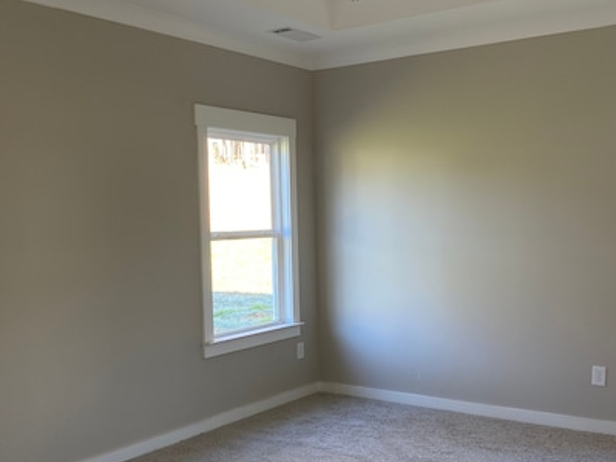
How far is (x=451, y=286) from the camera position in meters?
4.68

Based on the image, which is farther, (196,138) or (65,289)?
(196,138)

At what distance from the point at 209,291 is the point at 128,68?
1419 mm

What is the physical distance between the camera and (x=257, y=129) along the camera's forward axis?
4.76 m

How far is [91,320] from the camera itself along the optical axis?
379 cm

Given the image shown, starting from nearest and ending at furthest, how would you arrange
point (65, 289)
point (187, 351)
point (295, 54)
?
point (65, 289) < point (187, 351) < point (295, 54)

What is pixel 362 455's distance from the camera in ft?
12.8

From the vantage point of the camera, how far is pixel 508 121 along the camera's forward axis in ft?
14.5

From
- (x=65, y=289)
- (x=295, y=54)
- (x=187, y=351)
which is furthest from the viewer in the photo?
(x=295, y=54)

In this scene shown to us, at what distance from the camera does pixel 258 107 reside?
4.81 m

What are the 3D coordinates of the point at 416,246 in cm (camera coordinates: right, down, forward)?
(75, 11, 483)

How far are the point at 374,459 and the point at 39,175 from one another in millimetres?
2321

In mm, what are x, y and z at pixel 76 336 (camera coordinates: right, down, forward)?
(-1219, 555, 3711)

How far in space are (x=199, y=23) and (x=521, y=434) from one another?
317 cm

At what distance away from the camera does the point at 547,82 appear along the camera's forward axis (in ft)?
14.0

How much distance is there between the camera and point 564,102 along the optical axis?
421cm

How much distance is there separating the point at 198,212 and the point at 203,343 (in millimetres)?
825

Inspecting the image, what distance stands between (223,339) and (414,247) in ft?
4.76

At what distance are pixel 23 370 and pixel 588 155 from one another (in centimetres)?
335

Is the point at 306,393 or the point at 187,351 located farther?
the point at 306,393

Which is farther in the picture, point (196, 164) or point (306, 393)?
point (306, 393)

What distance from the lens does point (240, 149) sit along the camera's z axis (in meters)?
4.79

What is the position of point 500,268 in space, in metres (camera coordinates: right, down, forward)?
(1.25, 0.24, 4.47)
